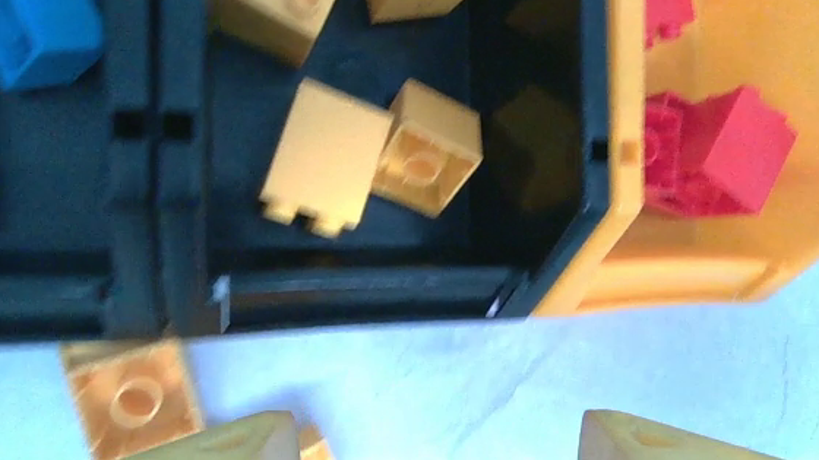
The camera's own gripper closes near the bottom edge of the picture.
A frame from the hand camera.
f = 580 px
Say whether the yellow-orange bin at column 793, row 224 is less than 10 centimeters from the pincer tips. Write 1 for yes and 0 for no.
0
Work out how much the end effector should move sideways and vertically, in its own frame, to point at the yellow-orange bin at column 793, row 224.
right 14.5 centimeters, down 2.8 centimeters
